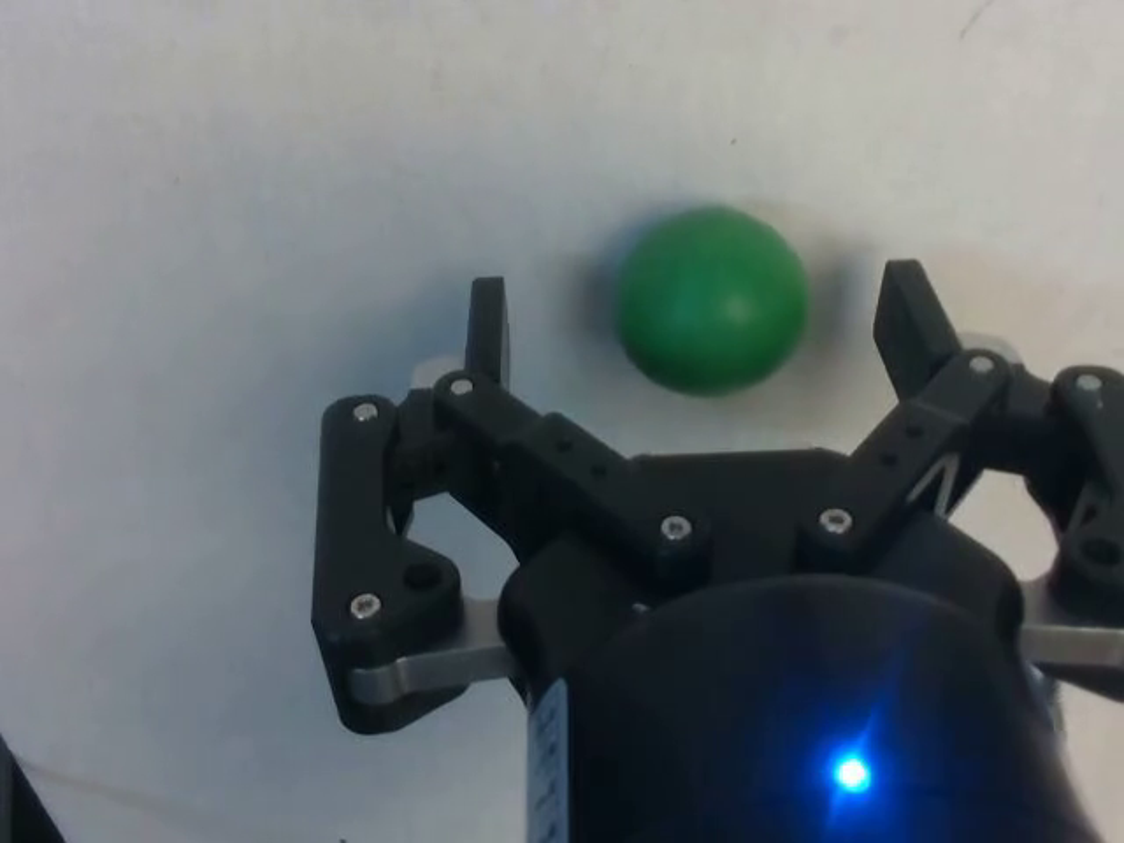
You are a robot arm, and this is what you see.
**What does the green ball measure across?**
About 0.043 m

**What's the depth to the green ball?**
About 0.229 m

